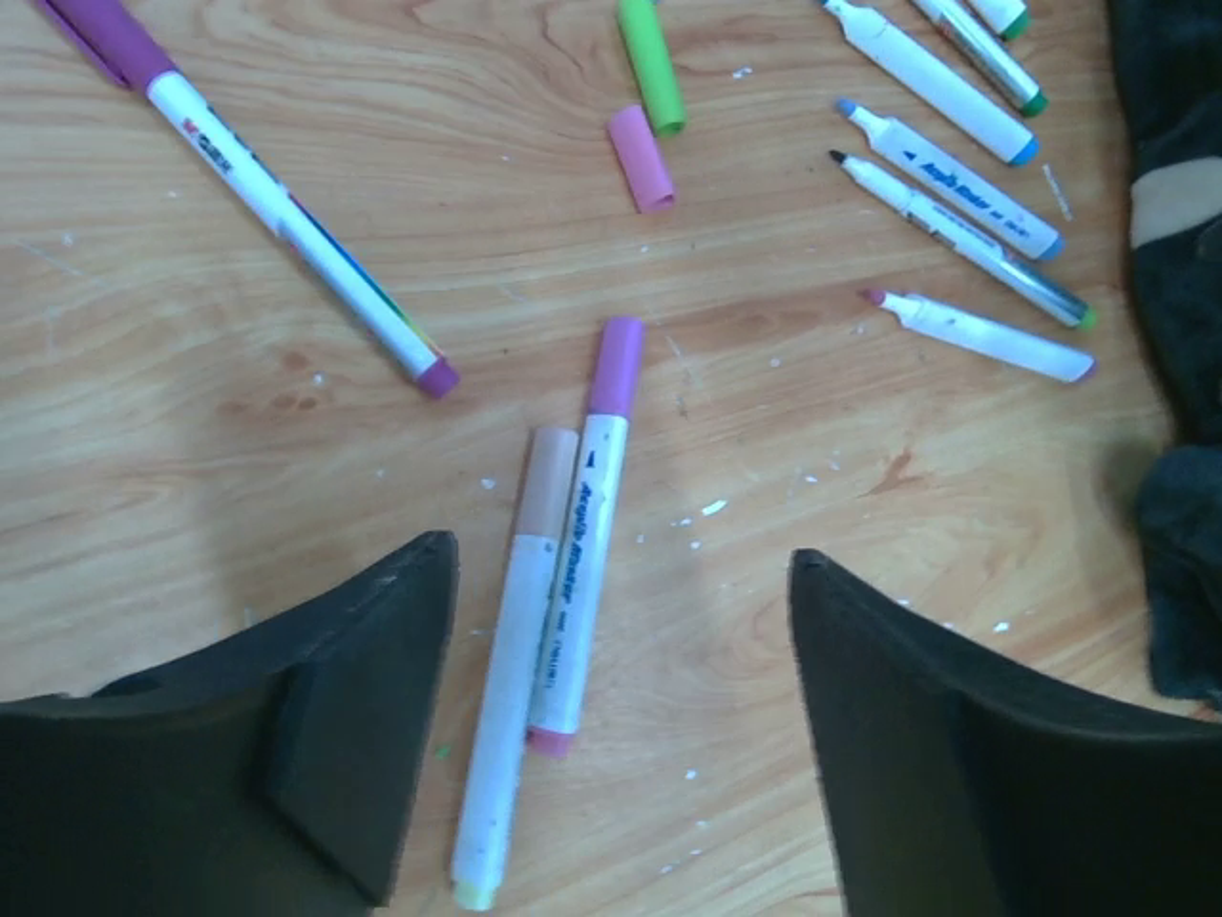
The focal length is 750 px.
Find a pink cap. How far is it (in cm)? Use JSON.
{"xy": [631, 132], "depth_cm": 22.7}
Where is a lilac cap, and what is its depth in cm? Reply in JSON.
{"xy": [621, 348], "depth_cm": 21.5}
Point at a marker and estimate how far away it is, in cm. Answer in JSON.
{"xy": [566, 648], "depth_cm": 19.8}
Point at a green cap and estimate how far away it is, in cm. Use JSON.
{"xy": [655, 56], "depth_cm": 23.2}
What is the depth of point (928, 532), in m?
0.263
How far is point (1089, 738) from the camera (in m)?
0.054
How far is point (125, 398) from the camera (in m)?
0.174
